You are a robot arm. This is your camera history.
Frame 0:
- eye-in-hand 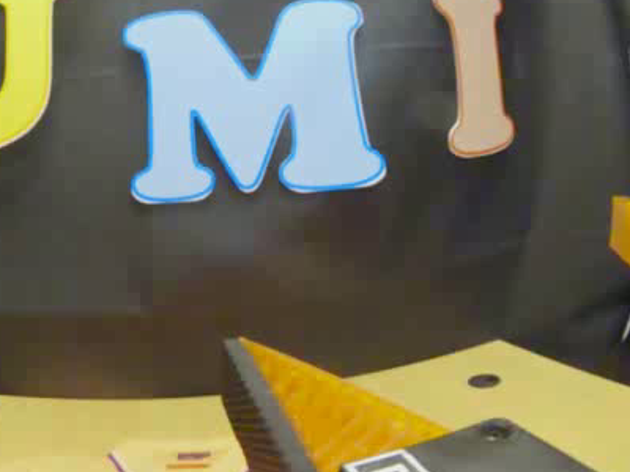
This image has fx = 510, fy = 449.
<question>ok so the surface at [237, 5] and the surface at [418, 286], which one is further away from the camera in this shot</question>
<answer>surface at [418, 286]</answer>
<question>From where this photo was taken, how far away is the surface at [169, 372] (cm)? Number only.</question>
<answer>75.9</answer>
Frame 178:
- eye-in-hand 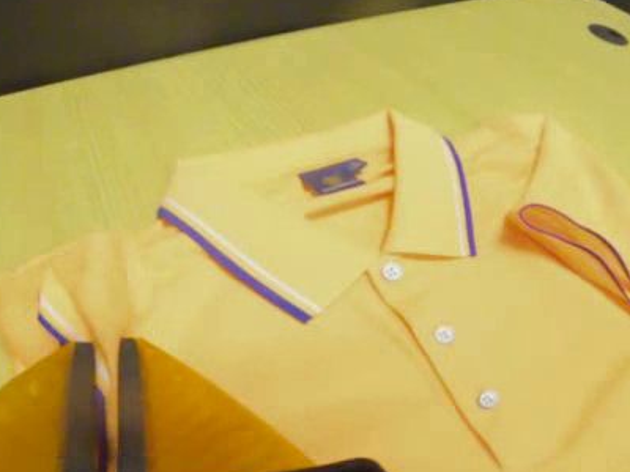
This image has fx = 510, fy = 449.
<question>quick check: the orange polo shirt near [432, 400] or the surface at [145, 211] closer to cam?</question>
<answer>orange polo shirt near [432, 400]</answer>
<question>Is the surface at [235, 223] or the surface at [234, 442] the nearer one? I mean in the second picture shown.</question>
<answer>surface at [234, 442]</answer>
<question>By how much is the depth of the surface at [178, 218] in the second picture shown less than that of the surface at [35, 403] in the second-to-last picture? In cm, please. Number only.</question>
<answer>42.9</answer>
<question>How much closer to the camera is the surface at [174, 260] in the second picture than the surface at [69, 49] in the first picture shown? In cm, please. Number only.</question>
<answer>44.1</answer>
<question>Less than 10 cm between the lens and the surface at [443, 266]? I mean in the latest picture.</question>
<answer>no</answer>
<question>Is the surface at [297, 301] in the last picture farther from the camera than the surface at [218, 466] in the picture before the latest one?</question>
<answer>no</answer>
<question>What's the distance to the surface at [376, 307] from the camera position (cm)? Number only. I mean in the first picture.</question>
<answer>84.7</answer>
